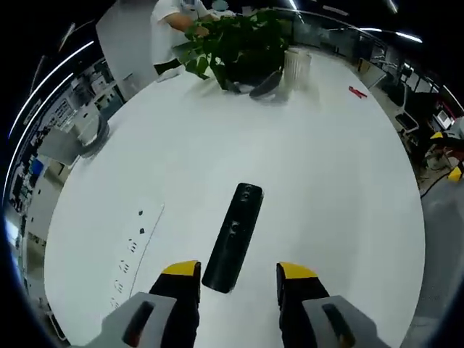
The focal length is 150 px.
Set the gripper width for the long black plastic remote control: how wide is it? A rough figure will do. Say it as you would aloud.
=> four centimetres
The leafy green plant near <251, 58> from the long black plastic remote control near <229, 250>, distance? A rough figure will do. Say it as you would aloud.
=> forty-four centimetres
